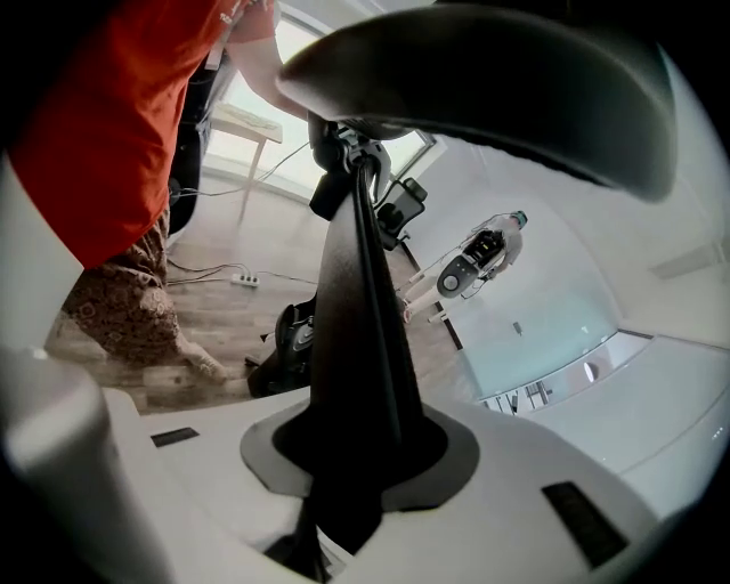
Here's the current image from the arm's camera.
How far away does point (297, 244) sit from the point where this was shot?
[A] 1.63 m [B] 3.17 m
[A]
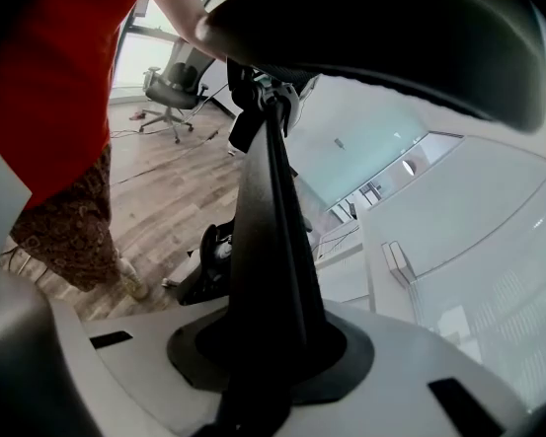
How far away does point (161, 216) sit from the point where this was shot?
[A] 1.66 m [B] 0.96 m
[B]
